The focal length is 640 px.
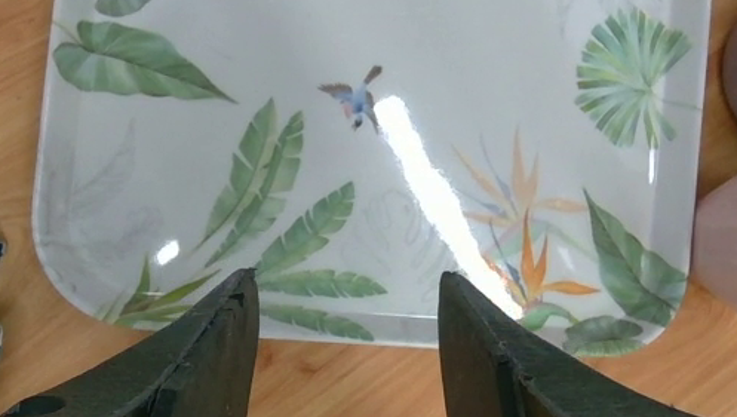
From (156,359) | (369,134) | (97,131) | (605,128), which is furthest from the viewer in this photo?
(605,128)

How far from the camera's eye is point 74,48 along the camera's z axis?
10.43 inches

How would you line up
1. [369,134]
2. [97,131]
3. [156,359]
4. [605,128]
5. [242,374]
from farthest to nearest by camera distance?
1. [605,128]
2. [369,134]
3. [97,131]
4. [242,374]
5. [156,359]

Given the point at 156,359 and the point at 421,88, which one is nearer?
the point at 156,359

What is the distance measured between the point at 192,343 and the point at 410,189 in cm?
21.5

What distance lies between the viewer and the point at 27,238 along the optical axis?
0.269 metres

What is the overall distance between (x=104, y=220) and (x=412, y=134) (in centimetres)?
14.4

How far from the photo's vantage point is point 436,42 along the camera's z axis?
0.308m

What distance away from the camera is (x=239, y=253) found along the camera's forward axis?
0.939ft

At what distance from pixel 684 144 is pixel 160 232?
0.860 ft

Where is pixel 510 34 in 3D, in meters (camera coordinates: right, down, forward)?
(0.070, -0.085, 0.317)

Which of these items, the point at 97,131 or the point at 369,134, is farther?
the point at 369,134

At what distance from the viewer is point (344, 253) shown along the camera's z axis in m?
0.297

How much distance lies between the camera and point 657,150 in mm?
338

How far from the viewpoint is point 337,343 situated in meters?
0.280

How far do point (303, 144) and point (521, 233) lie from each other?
11.6cm

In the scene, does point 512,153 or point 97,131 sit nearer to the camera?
point 97,131

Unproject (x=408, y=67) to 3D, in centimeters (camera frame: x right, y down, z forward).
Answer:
(1.9, -6.7, 30.5)

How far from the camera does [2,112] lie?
26.7 cm

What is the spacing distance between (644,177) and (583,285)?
66 mm

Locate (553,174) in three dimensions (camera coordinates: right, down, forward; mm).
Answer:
(92, -17, 323)

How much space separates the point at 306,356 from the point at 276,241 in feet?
0.184

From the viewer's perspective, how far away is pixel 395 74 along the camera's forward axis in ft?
0.994
